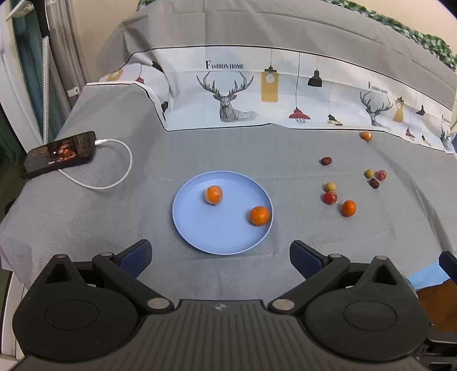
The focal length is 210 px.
Query: Which one is closer to the lens, the grey-covered worktop or the phone, in this image?
Result: the phone
Query: In this picture, how far from the camera is the blue plate?
Result: about 39.5 cm
Query: the blue plate how wide
Result: about 20.0 cm
Query: How far does the phone seen at x=59, y=154 sit from the grey-covered worktop seen at x=142, y=216?
Result: about 20.0 cm
